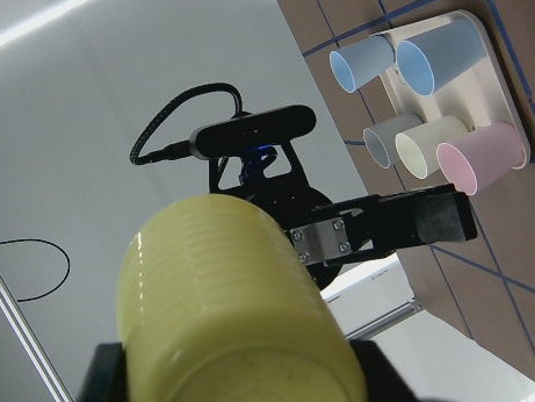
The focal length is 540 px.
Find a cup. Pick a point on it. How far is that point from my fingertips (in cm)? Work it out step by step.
Where the fingertips would meet: pixel (235, 366), depth ≈ 16.0 cm
Cup: pixel (434, 56), depth ≈ 63.8 cm
Forward = object depth - fingertip depth = 63.8 - 16.0 = 47.8 cm
Right of the fingertips ≈ 27.0 cm
Down from the fingertips ≈ -19.4 cm
Distance = sqrt(forward^2 + right^2 + down^2) = sqrt(47.8^2 + 27.0^2 + (-19.4)^2) = 58.2 cm
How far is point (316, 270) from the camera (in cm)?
34.0
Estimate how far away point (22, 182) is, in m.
2.34
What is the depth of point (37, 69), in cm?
228.5
